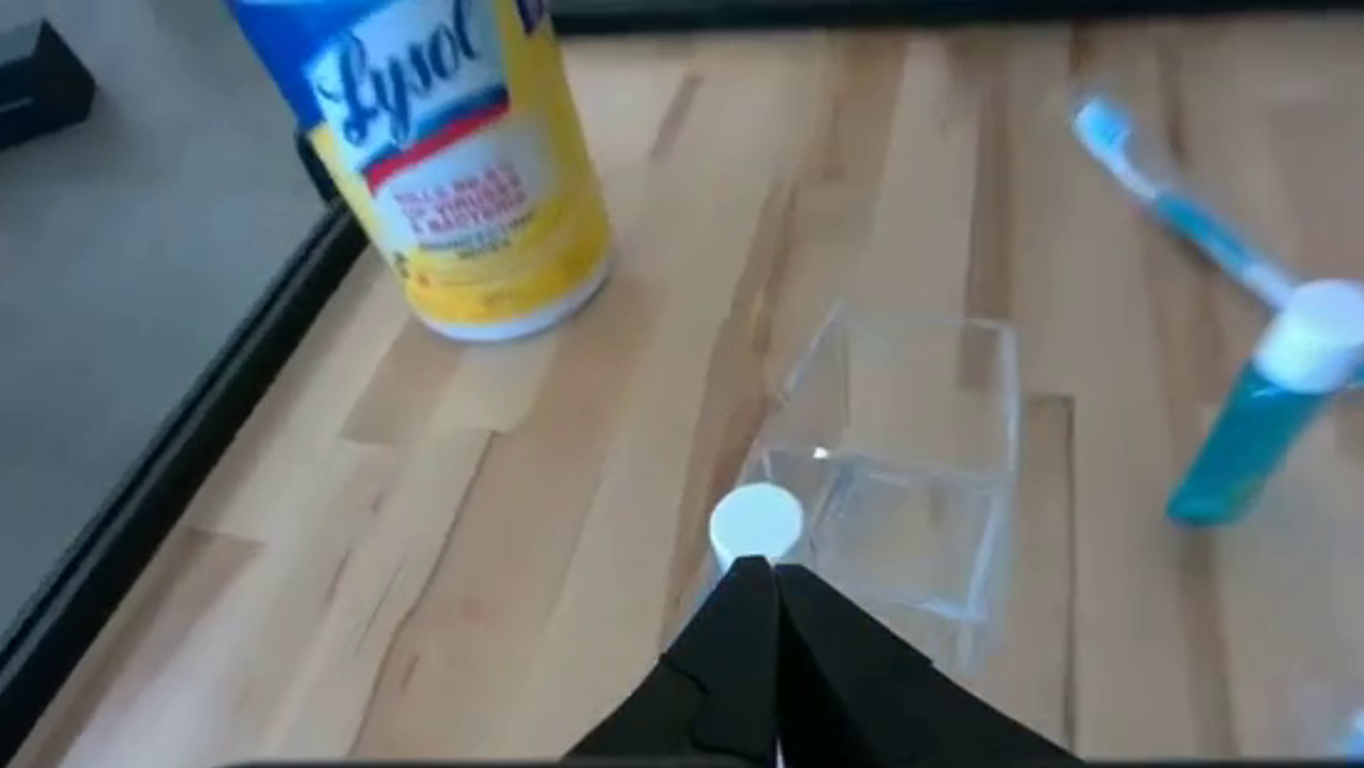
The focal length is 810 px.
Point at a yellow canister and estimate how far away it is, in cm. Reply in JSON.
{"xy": [445, 155], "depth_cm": 30.5}
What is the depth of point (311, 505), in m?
0.350
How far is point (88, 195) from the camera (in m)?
2.324
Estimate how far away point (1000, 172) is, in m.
0.406
